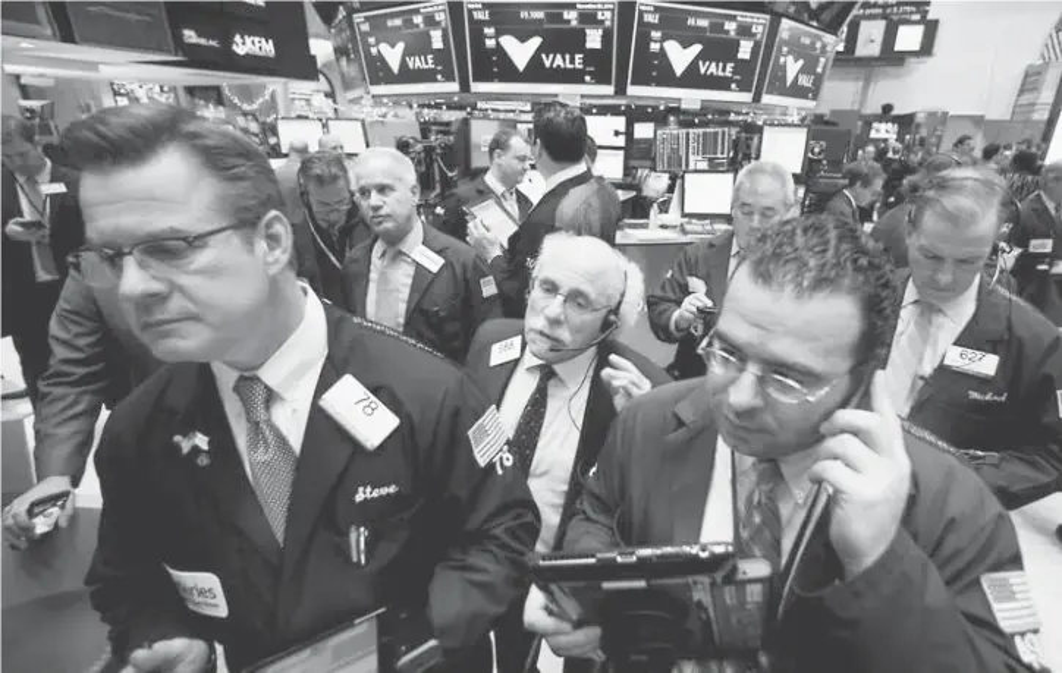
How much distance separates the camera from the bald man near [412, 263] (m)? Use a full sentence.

From the viewpoint of this photo, the bald man near [412, 263] is 2.06 m away.

